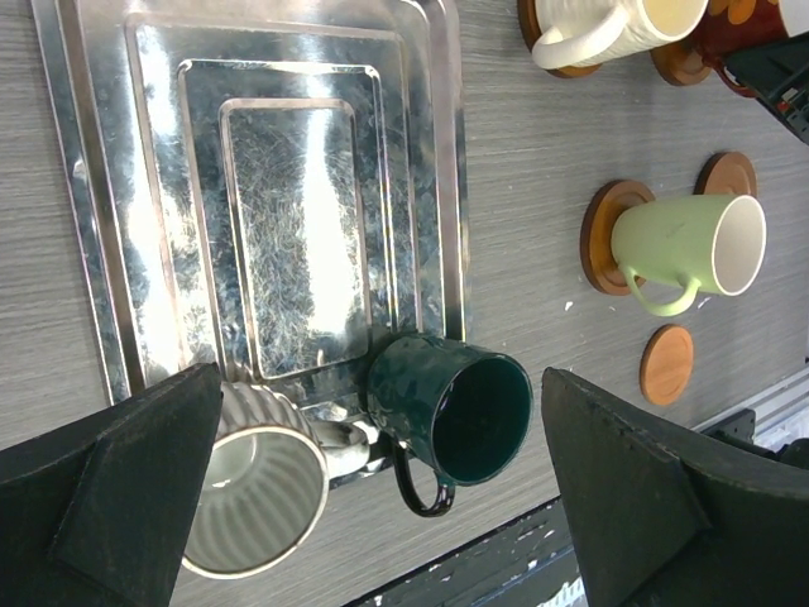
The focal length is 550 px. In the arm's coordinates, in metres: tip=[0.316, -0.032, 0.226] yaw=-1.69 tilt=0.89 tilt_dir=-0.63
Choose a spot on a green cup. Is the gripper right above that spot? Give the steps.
Green cup: pixel (430, 372)
Going straight down, the gripper lands at: (199, 297)
Error right in the picture ≈ 0.127 m
Error up in the picture ≈ -0.049 m
Picture right, in the arm's axes = (cos(yaw), sin(yaw)) = (cos(-1.69), sin(-1.69)) = (-0.119, -0.993)
Picture up, in the arm's axes = (-sin(yaw), cos(yaw)) = (0.993, -0.119)
Move = error right × picture right + error up × picture up = 0.127 × (-0.119, -0.993) + (-0.049) × (0.993, -0.119) = (-0.064, -0.120) m
Target = tip + move = (0.316, -0.032) + (-0.064, -0.120) = (0.252, -0.152) m
Length of the move = √((-0.064)² + (-0.120)²) = 0.136 m
Lined up (within 0.02 m)? 0.136 ≥ 0.02, so no
